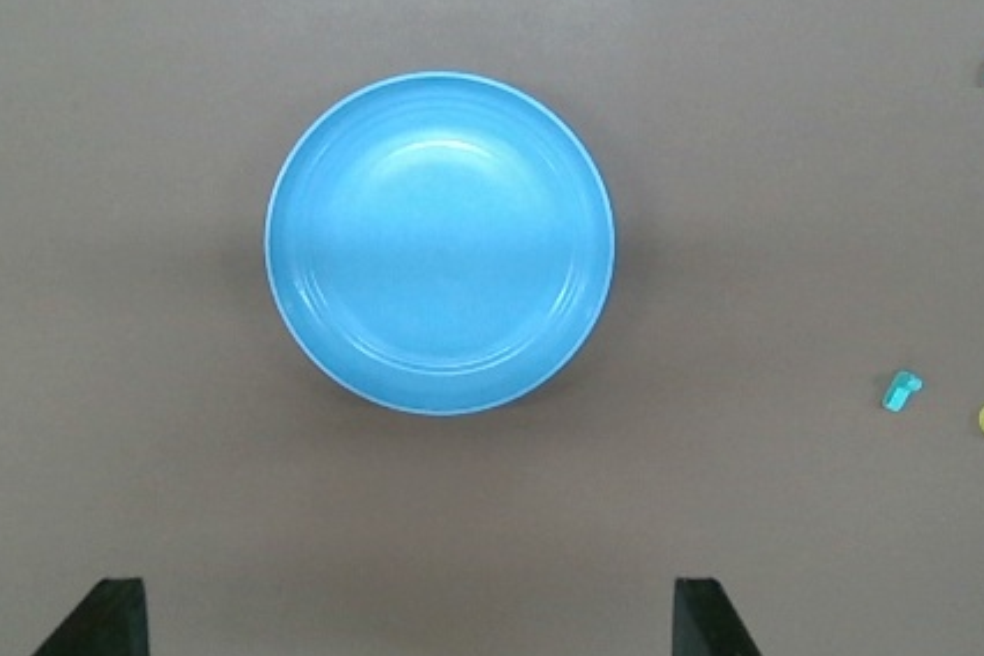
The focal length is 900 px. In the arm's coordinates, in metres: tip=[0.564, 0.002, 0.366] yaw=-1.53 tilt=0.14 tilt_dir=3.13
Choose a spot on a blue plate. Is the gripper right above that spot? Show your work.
Blue plate: at (442, 241)
Going straight down, the gripper lands at: (455, 221)
Error right in the picture ~ -0.007 m
Error up in the picture ~ -0.012 m
Picture right, in the arm's axes = (cos(yaw), sin(yaw)) = (cos(-1.53), sin(-1.53)) = (0.041, -0.999)
Picture up, in the arm's axes = (-sin(yaw), cos(yaw)) = (0.999, 0.041)
Move = error right * picture right + error up * picture up = -0.007 * (0.041, -0.999) + (-0.012) * (0.999, 0.041) = (-0.012, 0.007) m
Goal = tip + move = (0.564, 0.002) + (-0.012, 0.007) = (0.552, 0.009) m
Length of the move = sqrt((-0.012)**2 + 0.007**2) = 0.014 m
Lined up (within 0.02 m)? 0.014 < 0.02, so yes
